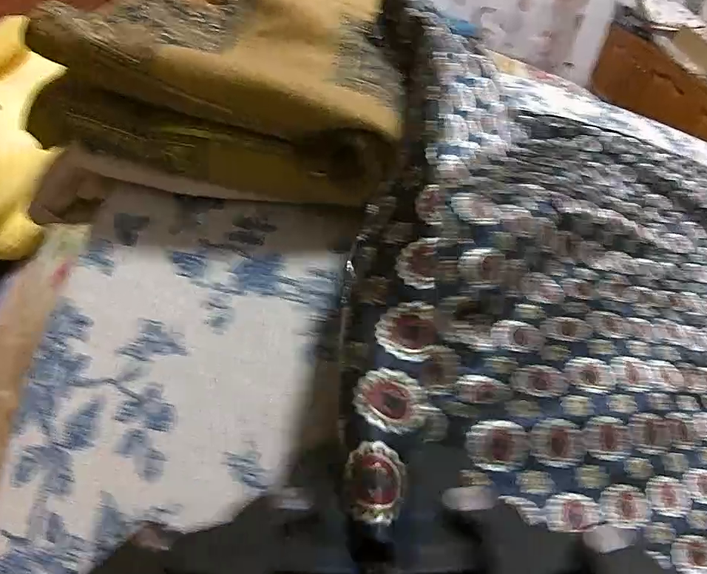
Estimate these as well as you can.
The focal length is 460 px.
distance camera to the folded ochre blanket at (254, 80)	14.3 cm.
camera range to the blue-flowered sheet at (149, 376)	12.7 cm.
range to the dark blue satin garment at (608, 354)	15.7 cm.
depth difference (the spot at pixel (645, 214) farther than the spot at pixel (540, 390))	8.6 cm.
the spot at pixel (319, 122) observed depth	15.1 cm.
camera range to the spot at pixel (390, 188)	16.3 cm.
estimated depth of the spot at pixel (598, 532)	6.4 cm.
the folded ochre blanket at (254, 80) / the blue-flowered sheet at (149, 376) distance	10.3 cm.
